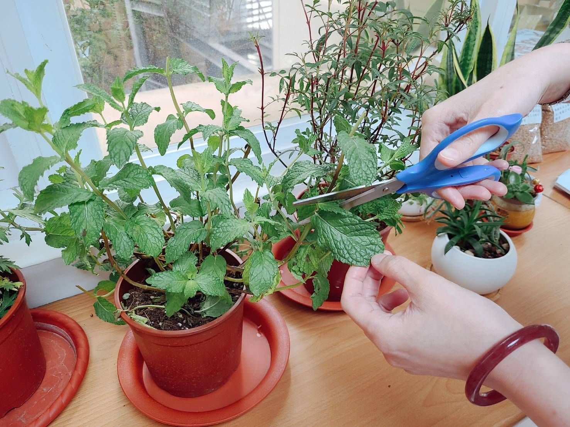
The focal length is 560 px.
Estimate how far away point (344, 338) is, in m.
0.647
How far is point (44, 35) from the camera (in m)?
0.578
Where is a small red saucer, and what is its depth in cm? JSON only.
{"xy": [326, 306], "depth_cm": 66.8}
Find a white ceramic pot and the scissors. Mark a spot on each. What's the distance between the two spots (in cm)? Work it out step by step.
White ceramic pot: pixel (474, 266), depth: about 65.2 cm
Scissors: pixel (430, 168), depth: about 49.6 cm
Difference in the image plane: about 13.7 cm
Depth difference = 65.2 - 49.6 = 15.6 cm
Total distance = sqrt(difference in the image plane^2 + depth difference^2) = sqrt(13.7^2 + 15.6^2) = 20.8 cm
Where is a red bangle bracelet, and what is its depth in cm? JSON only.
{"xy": [499, 356], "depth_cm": 44.0}
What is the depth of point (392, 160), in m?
0.503
